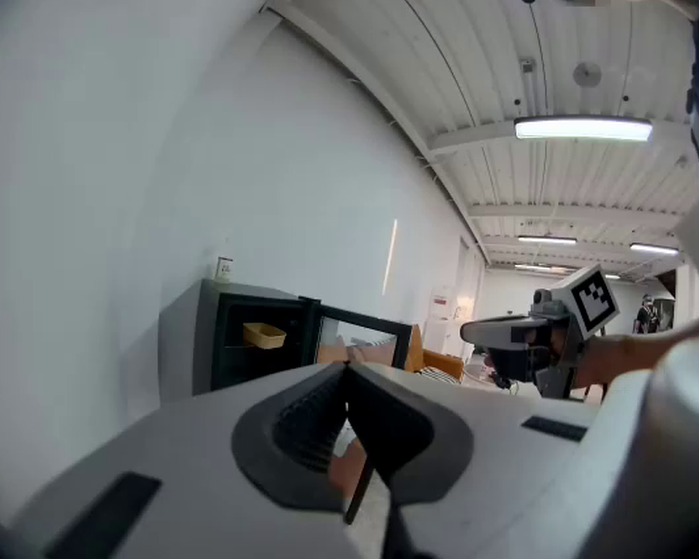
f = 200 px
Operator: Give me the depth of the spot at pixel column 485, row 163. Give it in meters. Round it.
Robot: 2.0 m
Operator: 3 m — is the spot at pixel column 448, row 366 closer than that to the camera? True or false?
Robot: True
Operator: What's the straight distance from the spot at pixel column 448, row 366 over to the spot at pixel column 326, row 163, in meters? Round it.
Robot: 2.2 m
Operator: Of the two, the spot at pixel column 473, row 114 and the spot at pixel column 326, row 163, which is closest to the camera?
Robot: The spot at pixel column 326, row 163
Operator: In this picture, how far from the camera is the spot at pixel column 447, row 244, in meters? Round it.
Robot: 3.0 m
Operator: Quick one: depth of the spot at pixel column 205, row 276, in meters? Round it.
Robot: 0.8 m
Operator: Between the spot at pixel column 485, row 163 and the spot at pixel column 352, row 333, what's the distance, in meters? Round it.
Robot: 2.7 m
